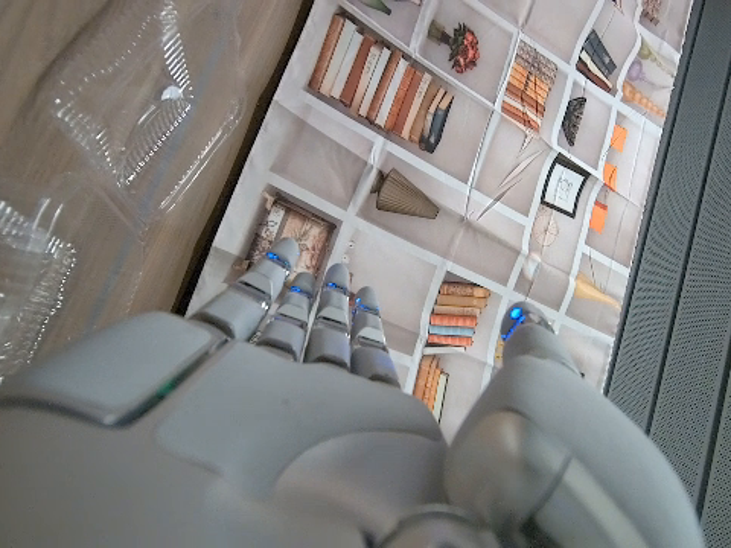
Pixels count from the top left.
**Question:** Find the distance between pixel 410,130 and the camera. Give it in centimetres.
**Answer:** I'd say 64.3 cm.

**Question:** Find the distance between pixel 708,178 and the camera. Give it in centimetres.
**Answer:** I'd say 126.7 cm.

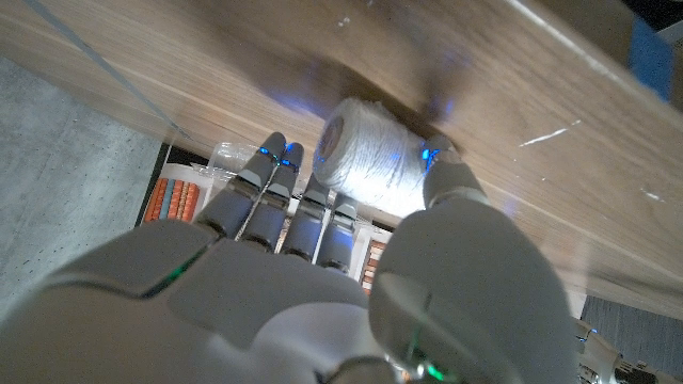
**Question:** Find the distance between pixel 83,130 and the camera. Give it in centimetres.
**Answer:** I'd say 51.9 cm.

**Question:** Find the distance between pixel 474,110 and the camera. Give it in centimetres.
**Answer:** I'd say 12.0 cm.

